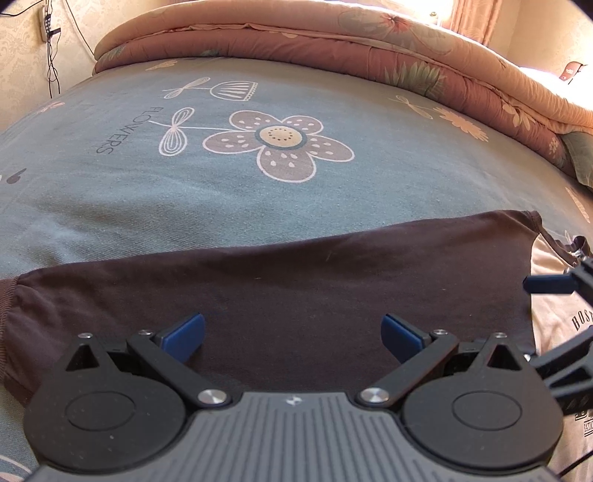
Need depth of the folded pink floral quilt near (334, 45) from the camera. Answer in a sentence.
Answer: Along the camera's viewing axis, the folded pink floral quilt near (334, 45) is 56.8 cm out.
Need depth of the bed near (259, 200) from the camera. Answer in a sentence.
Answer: Along the camera's viewing axis, the bed near (259, 200) is 23.7 cm out.
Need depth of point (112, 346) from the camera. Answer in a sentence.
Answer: Along the camera's viewing axis, point (112, 346) is 8.0 cm out.
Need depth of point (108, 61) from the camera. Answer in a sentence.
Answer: Along the camera's viewing axis, point (108, 61) is 62.6 cm out.
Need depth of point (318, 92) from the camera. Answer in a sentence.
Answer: Along the camera's viewing axis, point (318, 92) is 45.2 cm out.
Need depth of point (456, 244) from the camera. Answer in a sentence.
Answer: Along the camera's viewing axis, point (456, 244) is 22.7 cm out.
